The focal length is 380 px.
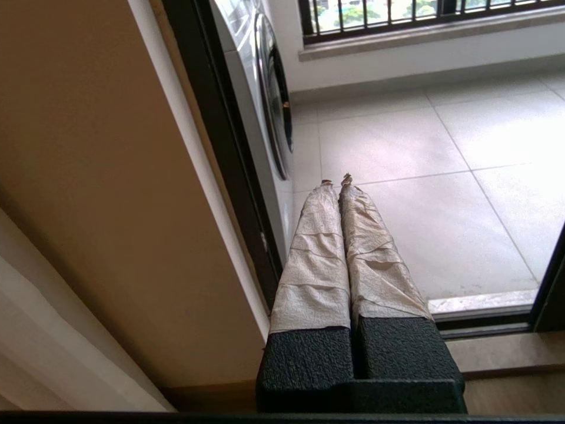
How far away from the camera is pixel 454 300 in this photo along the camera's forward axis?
1045mm

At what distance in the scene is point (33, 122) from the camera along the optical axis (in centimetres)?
39.7

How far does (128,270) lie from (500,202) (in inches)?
49.50

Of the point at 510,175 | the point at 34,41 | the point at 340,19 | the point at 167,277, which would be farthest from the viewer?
the point at 340,19

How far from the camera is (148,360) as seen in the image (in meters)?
0.684

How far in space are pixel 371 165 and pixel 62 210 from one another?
4.231 feet

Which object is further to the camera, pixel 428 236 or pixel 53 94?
pixel 428 236

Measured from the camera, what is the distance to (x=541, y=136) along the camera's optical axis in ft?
4.942

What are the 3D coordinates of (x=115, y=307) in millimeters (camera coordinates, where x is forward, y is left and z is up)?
(585, 251, -144)

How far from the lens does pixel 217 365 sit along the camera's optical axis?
746mm

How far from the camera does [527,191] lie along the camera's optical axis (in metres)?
1.323

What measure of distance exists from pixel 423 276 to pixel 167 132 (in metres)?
0.949

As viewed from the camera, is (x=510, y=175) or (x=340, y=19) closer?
(x=510, y=175)

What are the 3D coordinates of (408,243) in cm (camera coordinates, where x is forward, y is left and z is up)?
(124.1, -41.5, -10.3)

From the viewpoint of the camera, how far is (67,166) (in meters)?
0.433

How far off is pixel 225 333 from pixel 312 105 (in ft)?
5.098

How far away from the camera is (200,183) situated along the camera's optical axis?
0.484 meters

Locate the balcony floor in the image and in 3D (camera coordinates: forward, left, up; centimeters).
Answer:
(426, 194), at (139.6, -53.8, 6.8)
